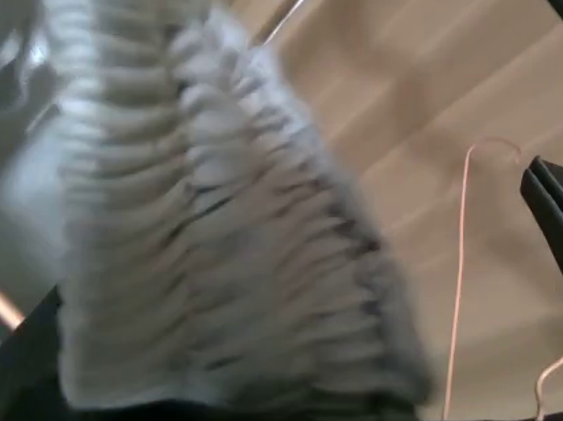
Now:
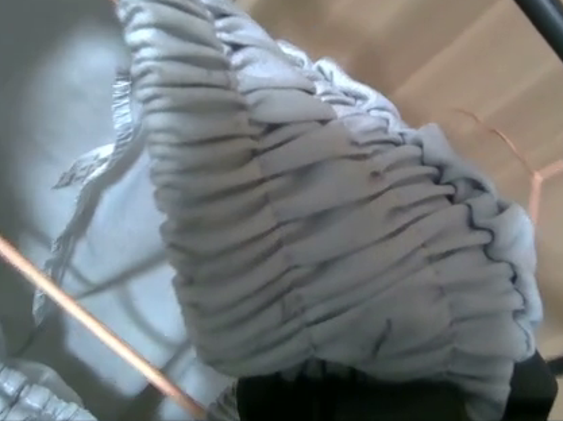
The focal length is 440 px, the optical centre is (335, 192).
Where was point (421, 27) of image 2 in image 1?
[471, 55]
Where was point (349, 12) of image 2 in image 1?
[397, 37]
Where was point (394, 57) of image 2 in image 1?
[441, 83]
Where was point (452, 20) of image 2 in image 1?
[503, 50]
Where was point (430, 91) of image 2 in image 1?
[475, 118]
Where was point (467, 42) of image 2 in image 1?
[517, 72]
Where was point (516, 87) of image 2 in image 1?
out of view
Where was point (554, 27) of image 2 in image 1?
out of view
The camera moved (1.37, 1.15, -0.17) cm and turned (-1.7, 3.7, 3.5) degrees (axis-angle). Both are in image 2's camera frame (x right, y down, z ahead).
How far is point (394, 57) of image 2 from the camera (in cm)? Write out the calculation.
Same point in image 1: (441, 83)
Lens distortion: small
Corrected for the turn = (441, 83) rotated by (1.7, -3.7, -3.5) degrees = (405, 65)
Parallax in x = 405 - 394 = 11 px
Pixels from centre = 405 - 335 = 70 px
Depth = (focal length * move right - pixels from centre * move ahead) / parallax = (440 * 1.37 - 70 * (-0.17)) / 11 = (602.8 - (-11.9)) / 11 = 614.7 / 11 = 55.9 cm
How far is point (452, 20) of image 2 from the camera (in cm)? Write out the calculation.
Same point in image 1: (503, 50)
Lens distortion: small
Corrected for the turn = (503, 50) rotated by (1.7, -3.7, -3.5) degrees = (464, 30)
Parallax in x = 464 - 452 = 12 px
Pixels from centre = 464 - 335 = 129 px
Depth = (focal length * move right - pixels from centre * move ahead) / parallax = (440 * 1.37 - 129 * (-0.17)) / 12 = (602.8 - (-21.93)) / 12 = 624.73 / 12 = 52.1 cm
